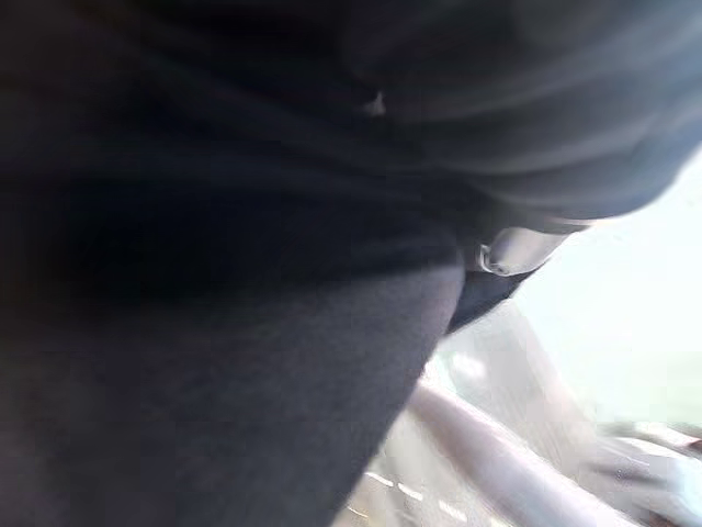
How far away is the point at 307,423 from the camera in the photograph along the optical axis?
0.075m

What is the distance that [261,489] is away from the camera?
2.73 inches

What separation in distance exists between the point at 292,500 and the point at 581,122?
93mm

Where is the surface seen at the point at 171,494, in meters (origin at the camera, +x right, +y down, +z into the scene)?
(-0.033, 0.037, 0.061)

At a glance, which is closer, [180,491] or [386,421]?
[180,491]

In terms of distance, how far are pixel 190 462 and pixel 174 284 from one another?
3.3 cm

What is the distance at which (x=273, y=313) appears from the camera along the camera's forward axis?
0.070m

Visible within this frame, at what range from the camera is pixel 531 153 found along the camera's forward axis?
0.068 metres

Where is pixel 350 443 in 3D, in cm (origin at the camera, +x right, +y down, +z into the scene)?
(-0.2, 3.8, 8.1)

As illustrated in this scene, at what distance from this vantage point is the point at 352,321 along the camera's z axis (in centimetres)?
7.9

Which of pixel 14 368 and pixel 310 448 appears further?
pixel 310 448

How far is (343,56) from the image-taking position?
0.059 metres

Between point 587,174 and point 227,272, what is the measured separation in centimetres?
7.6

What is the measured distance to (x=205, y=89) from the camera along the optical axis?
6.4 centimetres

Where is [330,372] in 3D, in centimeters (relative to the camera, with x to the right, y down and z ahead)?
(-0.6, 2.0, 7.7)

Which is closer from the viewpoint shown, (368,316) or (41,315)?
(41,315)

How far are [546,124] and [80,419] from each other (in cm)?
9.5

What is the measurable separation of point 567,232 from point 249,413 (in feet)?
0.294

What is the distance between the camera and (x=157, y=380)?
0.061 m

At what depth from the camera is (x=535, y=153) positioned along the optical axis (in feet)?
0.222

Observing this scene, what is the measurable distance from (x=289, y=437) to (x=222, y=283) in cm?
3.5
